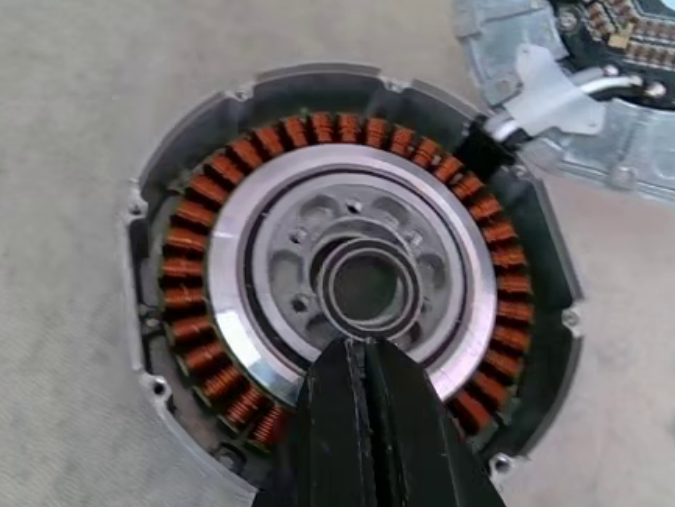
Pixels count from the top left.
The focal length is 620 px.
[request] How far is the spot at (151,397) away from the motor housing at (348,286)? (Unit: centimetres)
[reply] 4.4
[request] How far is the lid at (650,33) away from the spot at (8,248)? (Unit: centimetres)
[reply] 14.3
[request] How far is the spot at (286,304) away from the spot at (487,125)? (Unit: centimetres)
[reply] 6.0
